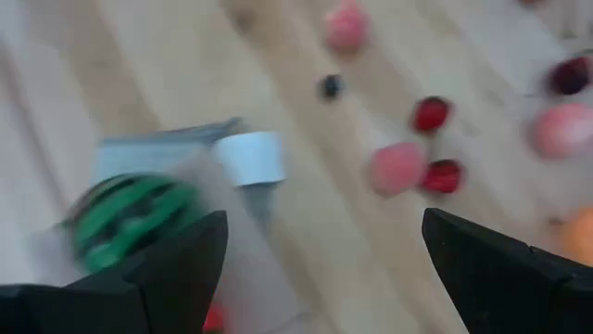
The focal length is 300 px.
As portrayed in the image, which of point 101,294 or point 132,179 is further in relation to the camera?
point 132,179

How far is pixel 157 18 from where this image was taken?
9.61 inches

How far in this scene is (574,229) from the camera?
0.571 feet

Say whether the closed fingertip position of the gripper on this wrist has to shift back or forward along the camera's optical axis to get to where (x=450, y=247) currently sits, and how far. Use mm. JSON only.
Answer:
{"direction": "back", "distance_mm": 20}

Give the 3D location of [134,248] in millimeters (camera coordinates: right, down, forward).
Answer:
(-71, 34, 129)

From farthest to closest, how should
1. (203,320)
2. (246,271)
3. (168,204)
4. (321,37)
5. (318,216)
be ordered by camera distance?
(321,37) → (318,216) → (246,271) → (168,204) → (203,320)

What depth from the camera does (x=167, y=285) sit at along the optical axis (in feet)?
0.22

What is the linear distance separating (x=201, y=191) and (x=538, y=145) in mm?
213

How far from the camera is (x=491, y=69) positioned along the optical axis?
201 millimetres

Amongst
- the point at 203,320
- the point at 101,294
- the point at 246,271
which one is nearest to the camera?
the point at 101,294

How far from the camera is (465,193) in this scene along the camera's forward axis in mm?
190

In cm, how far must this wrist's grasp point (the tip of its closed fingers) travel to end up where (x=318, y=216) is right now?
9.2

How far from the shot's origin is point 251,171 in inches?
7.76

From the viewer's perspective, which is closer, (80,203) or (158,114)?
(80,203)

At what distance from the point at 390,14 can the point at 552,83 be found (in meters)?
0.11

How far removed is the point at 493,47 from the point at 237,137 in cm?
18.5

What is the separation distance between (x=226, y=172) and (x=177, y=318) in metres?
0.12

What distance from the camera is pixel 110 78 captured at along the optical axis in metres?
0.24

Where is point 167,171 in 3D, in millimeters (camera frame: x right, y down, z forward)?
(-80, 1, 184)

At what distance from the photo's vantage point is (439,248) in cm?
9.5

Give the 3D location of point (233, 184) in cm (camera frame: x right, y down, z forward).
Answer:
(-4.0, 0.9, 18.5)

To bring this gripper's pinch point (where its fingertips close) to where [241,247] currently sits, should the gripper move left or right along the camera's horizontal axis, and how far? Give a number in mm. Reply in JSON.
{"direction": "left", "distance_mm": 43}

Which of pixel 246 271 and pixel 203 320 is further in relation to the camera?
pixel 246 271

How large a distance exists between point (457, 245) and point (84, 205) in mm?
155

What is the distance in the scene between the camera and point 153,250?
0.240 feet

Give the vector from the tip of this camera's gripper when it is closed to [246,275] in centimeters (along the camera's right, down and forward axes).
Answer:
(-4.0, 4.1, 5.9)

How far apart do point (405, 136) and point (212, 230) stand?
153 millimetres
